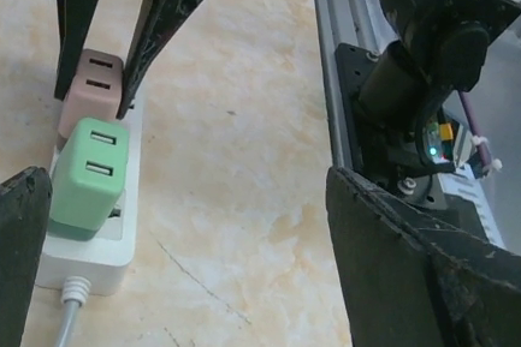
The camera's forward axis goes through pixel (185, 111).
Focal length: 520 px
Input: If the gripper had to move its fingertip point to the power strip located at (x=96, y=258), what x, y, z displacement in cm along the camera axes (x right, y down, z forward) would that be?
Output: (-4.3, 5.3, 10.4)
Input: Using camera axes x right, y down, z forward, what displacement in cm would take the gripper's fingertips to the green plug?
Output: (-4.2, 0.7, 7.9)
